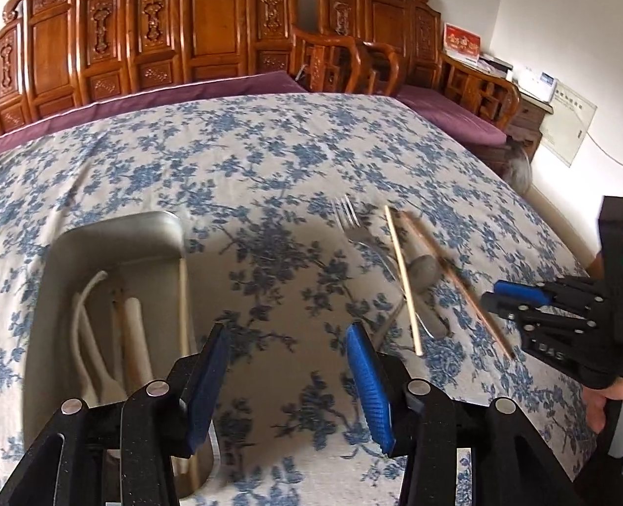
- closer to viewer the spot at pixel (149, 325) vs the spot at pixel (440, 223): spot at pixel (149, 325)
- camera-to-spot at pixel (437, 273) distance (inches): 11
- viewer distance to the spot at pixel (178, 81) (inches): 39
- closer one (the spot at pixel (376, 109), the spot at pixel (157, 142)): spot at pixel (157, 142)
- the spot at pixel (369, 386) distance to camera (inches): 3
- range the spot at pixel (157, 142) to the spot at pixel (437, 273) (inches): 17
